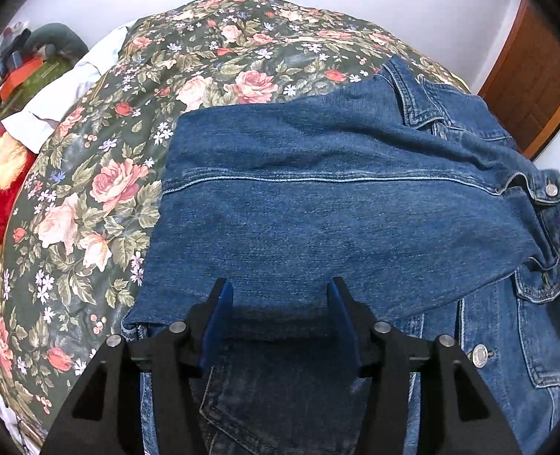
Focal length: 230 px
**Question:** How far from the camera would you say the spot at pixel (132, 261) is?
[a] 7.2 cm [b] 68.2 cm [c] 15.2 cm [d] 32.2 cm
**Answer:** c

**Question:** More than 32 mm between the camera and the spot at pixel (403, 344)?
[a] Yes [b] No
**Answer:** a

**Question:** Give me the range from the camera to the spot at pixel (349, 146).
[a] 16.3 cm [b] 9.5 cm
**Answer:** a

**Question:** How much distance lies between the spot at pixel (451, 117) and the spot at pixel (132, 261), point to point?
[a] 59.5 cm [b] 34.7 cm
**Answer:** b

